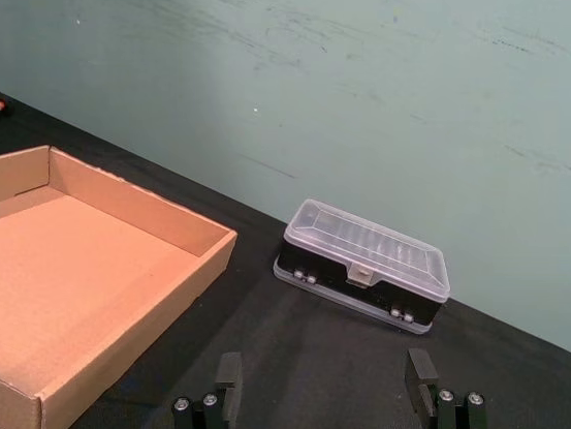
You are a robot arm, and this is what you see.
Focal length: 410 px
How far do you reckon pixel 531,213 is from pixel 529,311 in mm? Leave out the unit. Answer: 177
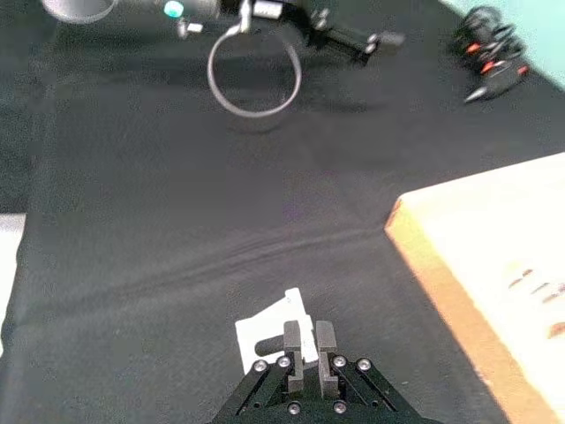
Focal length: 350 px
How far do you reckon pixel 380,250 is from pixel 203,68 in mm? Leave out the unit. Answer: 290
